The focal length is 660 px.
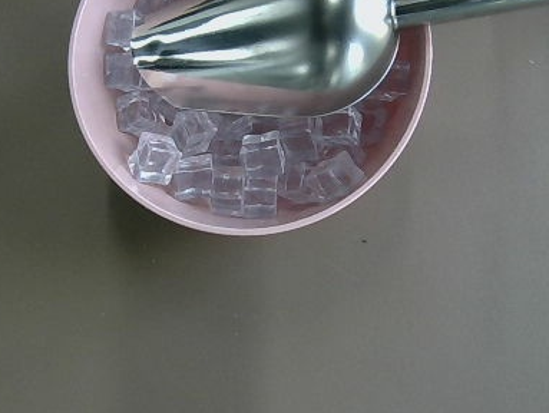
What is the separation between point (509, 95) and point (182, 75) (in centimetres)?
22.0

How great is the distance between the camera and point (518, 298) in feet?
1.399

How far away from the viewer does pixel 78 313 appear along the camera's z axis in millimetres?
443

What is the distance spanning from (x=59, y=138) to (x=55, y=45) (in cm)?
6.8

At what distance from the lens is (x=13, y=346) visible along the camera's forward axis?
0.443 m

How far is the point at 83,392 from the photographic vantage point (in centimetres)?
43.5

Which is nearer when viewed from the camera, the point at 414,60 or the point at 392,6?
the point at 392,6

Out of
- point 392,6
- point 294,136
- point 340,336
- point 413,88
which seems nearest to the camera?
point 392,6

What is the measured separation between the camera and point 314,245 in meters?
0.439

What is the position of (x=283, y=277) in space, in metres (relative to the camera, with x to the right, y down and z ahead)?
(0.006, 0.047, 0.438)

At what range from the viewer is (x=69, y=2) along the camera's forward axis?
0.474m

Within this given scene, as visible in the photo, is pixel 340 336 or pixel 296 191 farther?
pixel 340 336

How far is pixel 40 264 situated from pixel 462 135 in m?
0.297

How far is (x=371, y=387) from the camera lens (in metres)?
0.424

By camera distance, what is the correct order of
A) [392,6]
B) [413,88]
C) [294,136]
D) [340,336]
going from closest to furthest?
[392,6]
[413,88]
[294,136]
[340,336]

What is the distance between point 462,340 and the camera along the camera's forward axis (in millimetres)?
425

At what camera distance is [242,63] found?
353 mm

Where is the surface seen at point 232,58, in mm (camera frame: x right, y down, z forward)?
(-22, -79, 354)

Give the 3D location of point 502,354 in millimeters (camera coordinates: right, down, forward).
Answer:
(144, 94, 422)

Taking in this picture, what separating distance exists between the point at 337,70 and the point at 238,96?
58 mm

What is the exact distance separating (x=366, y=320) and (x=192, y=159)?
6.02 inches

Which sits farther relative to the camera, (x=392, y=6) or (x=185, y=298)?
(x=185, y=298)

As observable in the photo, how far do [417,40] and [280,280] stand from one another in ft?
0.571
